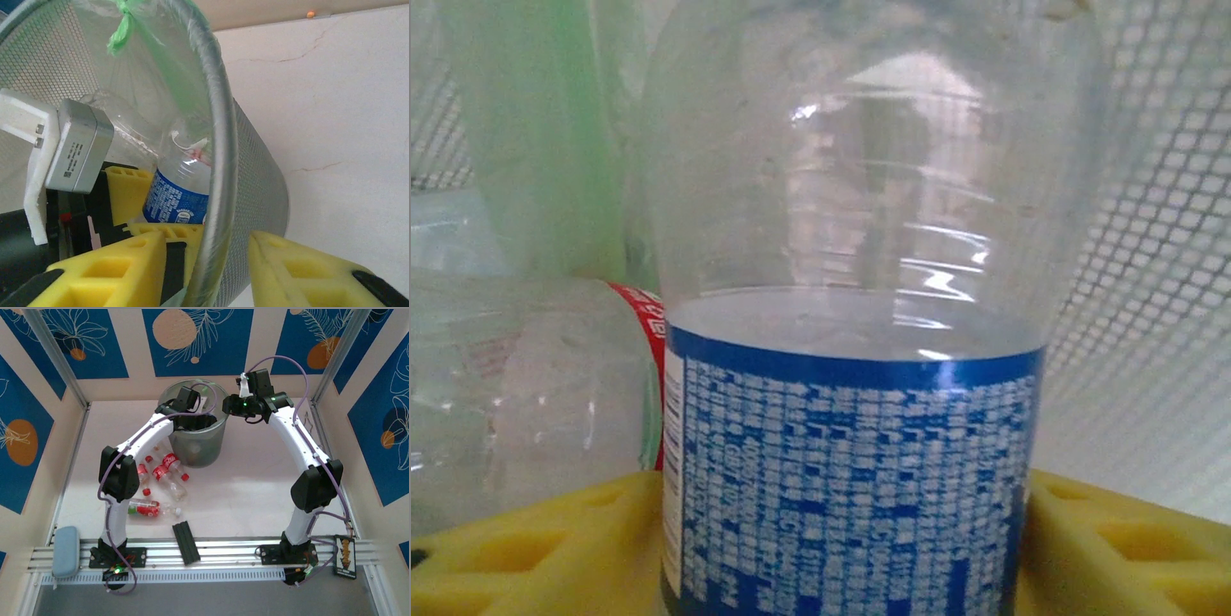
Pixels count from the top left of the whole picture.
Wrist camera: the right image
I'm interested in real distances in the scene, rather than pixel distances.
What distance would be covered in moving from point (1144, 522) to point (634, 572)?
0.078 metres

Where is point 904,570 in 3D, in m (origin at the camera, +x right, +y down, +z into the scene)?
(0.010, 0.032, 0.061)

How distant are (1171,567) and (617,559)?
7.5 centimetres

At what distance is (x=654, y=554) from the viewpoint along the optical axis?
92mm

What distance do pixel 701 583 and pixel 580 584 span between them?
1.6 centimetres

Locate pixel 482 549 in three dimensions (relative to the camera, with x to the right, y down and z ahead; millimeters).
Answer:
(-46, 33, 67)

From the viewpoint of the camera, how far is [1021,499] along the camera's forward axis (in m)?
0.078

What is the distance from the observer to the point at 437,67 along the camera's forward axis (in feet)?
0.748

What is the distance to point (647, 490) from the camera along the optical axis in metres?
0.086

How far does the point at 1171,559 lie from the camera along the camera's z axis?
0.219 ft

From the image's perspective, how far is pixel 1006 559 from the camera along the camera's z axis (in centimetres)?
7.7

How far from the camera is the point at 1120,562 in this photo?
0.060m

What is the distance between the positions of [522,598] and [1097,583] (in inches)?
2.66

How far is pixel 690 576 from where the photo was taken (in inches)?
2.77

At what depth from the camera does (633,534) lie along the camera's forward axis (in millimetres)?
81

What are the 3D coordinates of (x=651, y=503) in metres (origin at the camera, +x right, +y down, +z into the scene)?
(-0.030, 0.034, 0.088)
